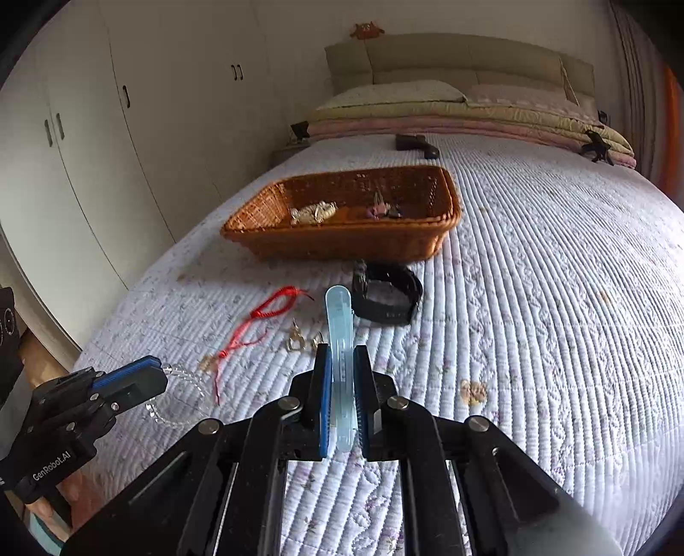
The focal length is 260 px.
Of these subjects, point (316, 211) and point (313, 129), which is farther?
point (313, 129)

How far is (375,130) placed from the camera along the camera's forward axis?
1.017 meters

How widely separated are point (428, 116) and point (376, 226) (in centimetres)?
102.2

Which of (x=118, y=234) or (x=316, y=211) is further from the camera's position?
(x=118, y=234)

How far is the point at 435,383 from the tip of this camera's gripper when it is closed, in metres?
0.090

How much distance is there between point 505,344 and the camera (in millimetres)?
184

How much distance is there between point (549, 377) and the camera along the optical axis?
150 millimetres

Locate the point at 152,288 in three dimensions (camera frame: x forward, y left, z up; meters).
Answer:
(0.363, 0.320, -0.007)

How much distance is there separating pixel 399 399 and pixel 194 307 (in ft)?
0.997

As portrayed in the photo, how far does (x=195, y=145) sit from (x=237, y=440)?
1.521 meters

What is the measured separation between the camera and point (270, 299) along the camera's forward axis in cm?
28.1

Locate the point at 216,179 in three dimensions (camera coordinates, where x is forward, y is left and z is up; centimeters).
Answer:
(131.9, 72.3, 60.8)

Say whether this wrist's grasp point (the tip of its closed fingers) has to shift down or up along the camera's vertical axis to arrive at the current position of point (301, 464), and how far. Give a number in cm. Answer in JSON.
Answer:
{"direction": "down", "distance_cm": 8.6}

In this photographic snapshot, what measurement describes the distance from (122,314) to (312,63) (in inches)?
79.89

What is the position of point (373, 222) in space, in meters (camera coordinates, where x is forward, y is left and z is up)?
(0.242, -0.030, 0.059)

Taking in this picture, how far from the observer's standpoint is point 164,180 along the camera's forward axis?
0.994 metres

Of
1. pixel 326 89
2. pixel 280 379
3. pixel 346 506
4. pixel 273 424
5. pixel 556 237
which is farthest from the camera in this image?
pixel 326 89

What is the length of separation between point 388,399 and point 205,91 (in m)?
1.706

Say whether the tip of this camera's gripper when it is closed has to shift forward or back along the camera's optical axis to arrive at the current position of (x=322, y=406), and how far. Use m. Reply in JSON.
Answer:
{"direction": "back", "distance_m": 0.050}

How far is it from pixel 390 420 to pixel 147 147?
137.8cm

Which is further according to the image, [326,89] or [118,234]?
[326,89]

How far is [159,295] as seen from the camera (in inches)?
13.37

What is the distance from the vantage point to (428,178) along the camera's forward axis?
35.1 centimetres

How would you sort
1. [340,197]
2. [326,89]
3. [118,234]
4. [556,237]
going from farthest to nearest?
[326,89] > [118,234] > [340,197] > [556,237]

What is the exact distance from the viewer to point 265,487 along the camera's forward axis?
46 mm

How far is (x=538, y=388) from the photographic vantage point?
0.147m

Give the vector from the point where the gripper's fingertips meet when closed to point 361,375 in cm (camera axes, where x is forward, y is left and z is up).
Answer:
(-3.1, -0.7, 0.1)
